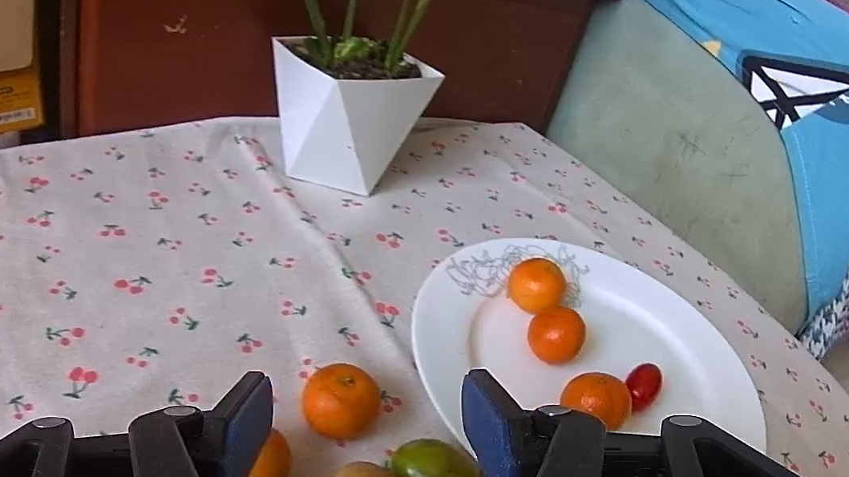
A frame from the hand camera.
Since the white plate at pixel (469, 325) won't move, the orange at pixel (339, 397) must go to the right in the image to meet it.
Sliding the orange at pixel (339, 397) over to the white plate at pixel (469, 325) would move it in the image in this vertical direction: up.
